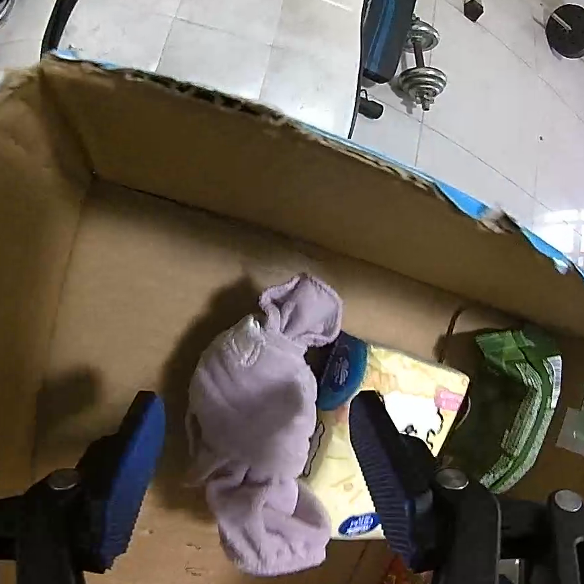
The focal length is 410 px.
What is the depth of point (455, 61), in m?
1.102
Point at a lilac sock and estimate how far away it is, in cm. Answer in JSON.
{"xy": [262, 437], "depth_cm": 13.9}
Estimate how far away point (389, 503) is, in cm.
7.9
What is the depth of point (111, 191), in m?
0.160
